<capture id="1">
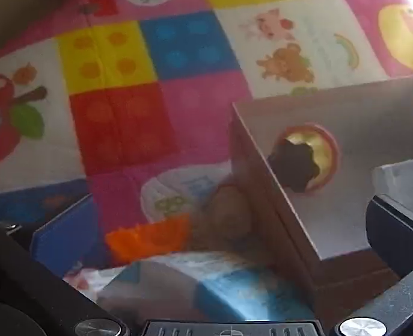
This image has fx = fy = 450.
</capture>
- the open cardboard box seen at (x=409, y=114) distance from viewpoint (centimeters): 39.6
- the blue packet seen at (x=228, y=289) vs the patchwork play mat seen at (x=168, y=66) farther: patchwork play mat
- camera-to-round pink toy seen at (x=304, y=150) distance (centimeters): 34.9
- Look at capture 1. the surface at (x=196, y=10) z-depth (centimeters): 53.8
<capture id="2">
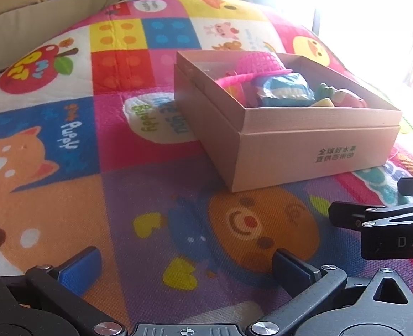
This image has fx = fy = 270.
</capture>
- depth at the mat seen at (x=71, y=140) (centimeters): 25.5
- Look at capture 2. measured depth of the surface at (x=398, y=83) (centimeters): 135.1
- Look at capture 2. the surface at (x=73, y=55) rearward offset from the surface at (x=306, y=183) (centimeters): 15.1
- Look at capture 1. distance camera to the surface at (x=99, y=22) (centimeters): 50.5
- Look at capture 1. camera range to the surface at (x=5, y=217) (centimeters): 35.7
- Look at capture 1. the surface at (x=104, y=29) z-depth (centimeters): 49.8
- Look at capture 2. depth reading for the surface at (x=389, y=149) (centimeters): 24.1
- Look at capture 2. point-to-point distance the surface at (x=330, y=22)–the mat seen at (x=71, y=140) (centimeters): 288.0
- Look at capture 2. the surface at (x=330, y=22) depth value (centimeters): 225.5
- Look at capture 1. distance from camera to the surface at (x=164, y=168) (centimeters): 41.6
